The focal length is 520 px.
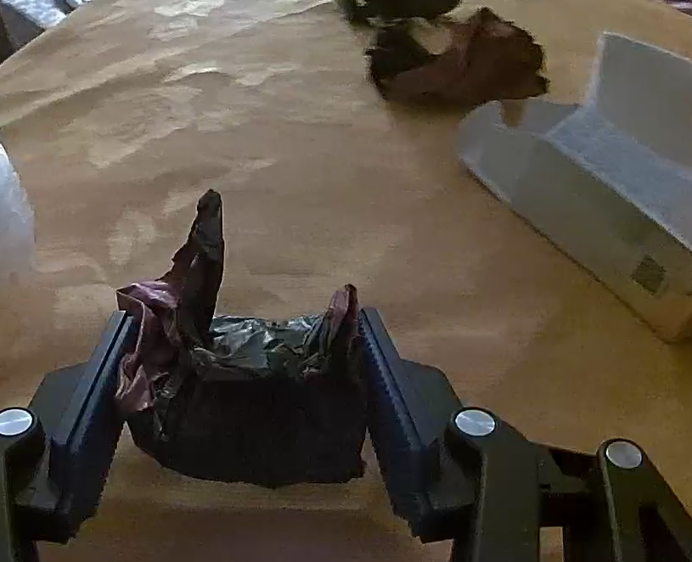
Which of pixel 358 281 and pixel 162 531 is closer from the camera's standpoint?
pixel 162 531

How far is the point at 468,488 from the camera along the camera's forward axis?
0.074 meters

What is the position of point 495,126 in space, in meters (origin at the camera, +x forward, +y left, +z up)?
(0.173, -0.054, 0.052)

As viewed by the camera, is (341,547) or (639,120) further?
(639,120)

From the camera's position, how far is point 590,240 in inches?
6.24

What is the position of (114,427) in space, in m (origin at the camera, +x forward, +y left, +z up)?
(0.090, 0.043, -0.029)

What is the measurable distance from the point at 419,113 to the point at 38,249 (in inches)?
6.29

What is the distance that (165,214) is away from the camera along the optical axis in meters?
0.171

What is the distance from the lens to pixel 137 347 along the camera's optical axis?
0.101 m

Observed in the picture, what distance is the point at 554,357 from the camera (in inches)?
5.68

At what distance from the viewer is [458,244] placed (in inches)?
6.63

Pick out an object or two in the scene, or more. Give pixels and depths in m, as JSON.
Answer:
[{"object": "dark crumpled wrapper", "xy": [250, 395], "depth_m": 0.105}]

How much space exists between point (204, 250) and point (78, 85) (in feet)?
0.581

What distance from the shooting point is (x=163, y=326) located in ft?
0.348

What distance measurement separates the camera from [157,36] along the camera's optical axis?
0.251 meters

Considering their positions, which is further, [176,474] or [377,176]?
[377,176]

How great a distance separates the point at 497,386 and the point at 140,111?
0.180 metres

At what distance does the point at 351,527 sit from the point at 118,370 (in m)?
0.065
